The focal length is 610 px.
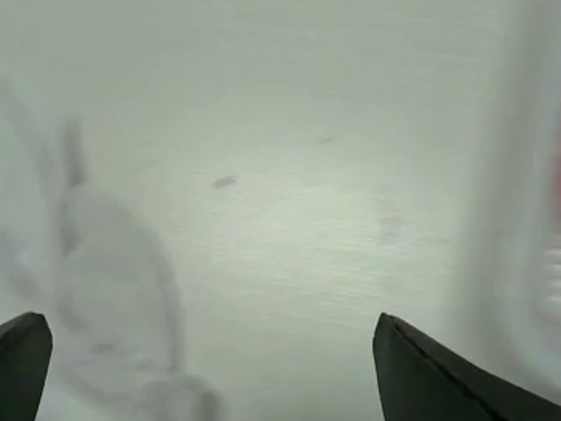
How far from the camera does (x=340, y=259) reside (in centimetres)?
38.9

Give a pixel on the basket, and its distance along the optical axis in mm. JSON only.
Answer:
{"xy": [546, 297], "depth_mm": 369}

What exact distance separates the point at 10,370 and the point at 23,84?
14.61 inches

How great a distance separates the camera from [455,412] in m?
0.096

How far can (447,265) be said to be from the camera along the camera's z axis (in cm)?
38.0

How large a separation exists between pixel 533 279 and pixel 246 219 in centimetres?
18.1

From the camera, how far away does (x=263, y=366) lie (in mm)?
383

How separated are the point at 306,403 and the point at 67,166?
23.2cm

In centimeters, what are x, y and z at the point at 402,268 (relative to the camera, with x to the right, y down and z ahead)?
(7.6, 3.7, 38.3)

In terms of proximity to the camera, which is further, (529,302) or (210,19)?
(210,19)

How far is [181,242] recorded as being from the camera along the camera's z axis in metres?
0.404

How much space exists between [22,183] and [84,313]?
10.6 centimetres

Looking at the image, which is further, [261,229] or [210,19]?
[210,19]

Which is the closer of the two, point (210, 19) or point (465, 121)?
point (465, 121)

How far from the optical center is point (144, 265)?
15.93 inches

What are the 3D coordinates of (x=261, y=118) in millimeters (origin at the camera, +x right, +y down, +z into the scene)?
(-13, -61, 411)

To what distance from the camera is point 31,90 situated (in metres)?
0.438

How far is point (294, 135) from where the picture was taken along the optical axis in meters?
0.406
